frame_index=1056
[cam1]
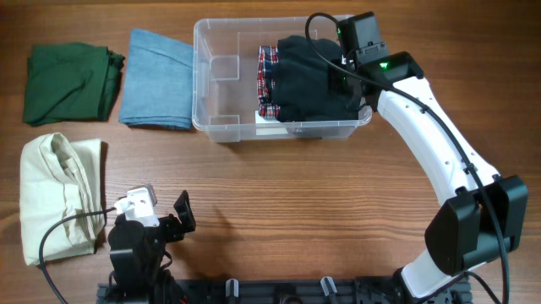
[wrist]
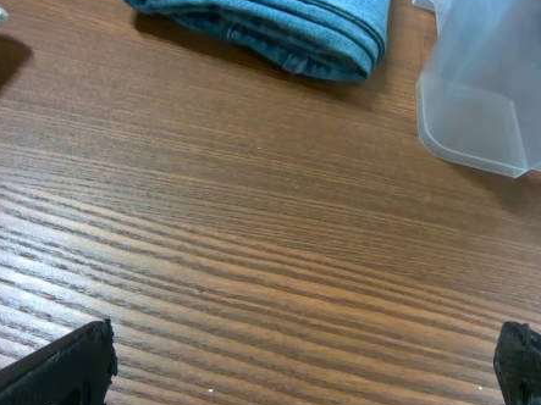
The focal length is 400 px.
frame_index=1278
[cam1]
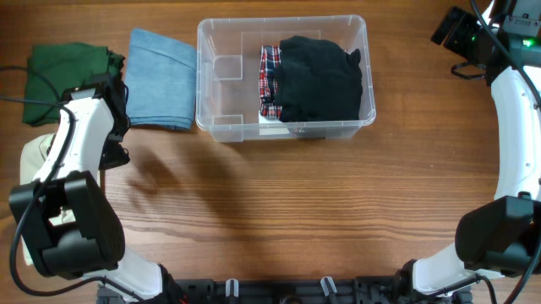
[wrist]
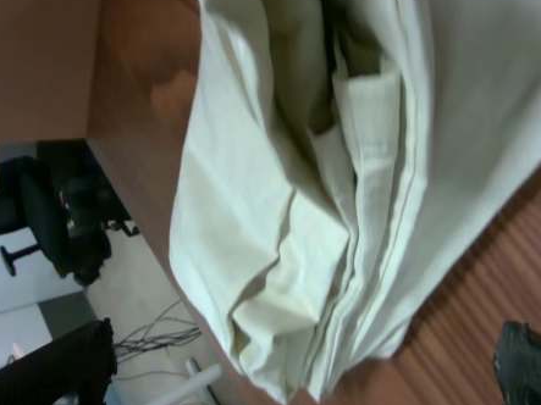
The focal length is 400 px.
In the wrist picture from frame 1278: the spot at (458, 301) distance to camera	7 in
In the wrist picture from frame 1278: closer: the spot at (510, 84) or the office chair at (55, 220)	The spot at (510, 84)
